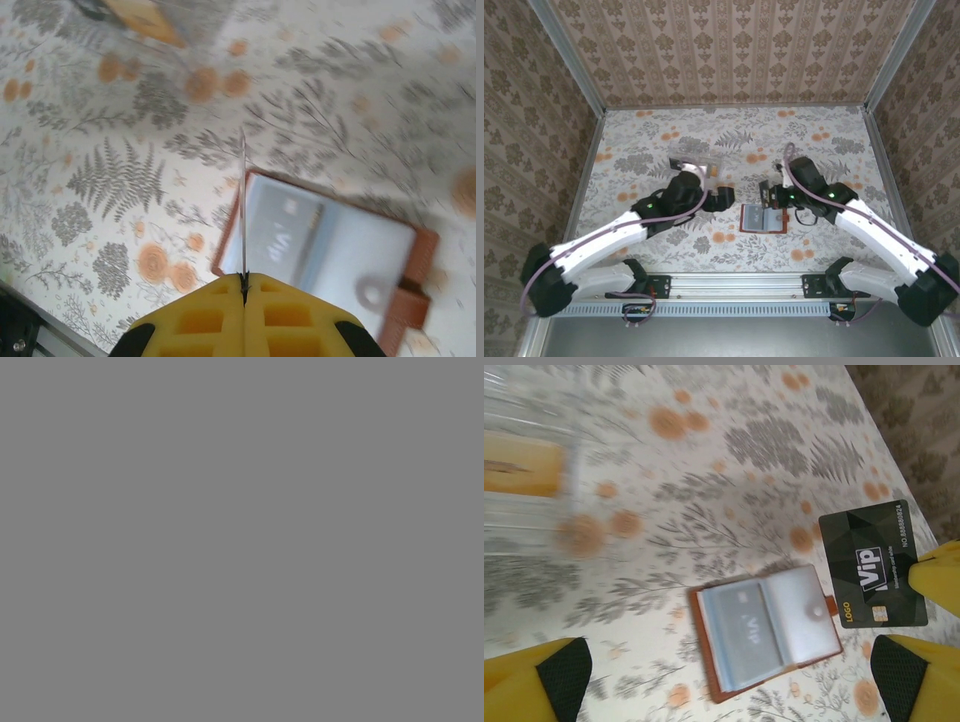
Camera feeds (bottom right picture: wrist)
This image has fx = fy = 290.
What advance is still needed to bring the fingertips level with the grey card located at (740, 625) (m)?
The approach depth from the fingertips to the grey card located at (740, 625) is about 0.148 meters.
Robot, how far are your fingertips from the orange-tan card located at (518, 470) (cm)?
The distance from the fingertips to the orange-tan card located at (518, 470) is 19.9 centimeters.
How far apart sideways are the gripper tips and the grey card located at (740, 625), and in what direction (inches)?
Seen from the wrist camera, the grey card located at (740, 625) is offset from the fingertips by 0.5 inches right.
